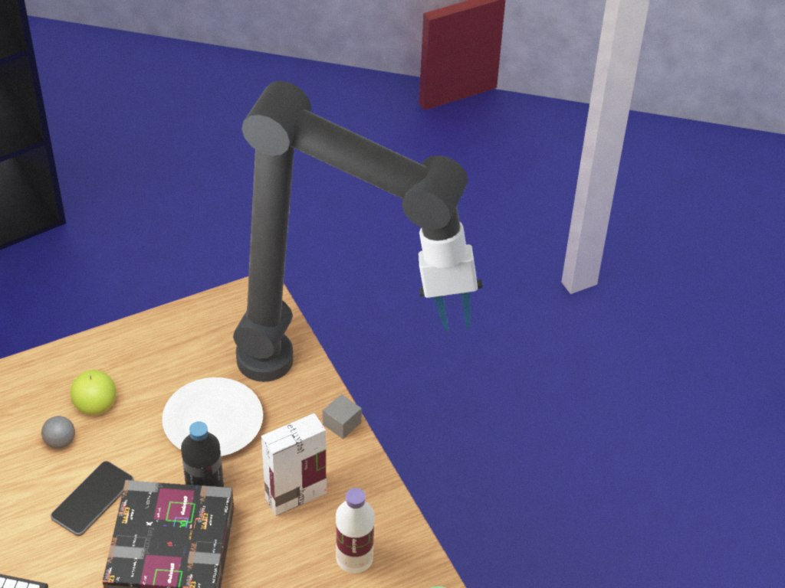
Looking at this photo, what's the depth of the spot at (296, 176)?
The depth of the spot at (296, 176) is 4.25 m.

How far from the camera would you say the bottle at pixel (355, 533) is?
The bottle at pixel (355, 533) has a depth from the camera of 2.39 m.

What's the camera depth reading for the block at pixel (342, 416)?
In camera coordinates, the block at pixel (342, 416) has a depth of 2.64 m.

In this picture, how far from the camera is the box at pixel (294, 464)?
From the lens, the box at pixel (294, 464) is about 2.47 m away.

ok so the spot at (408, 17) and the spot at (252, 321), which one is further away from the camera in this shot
In this photo, of the spot at (408, 17) and the spot at (252, 321), the more distant one is the spot at (408, 17).

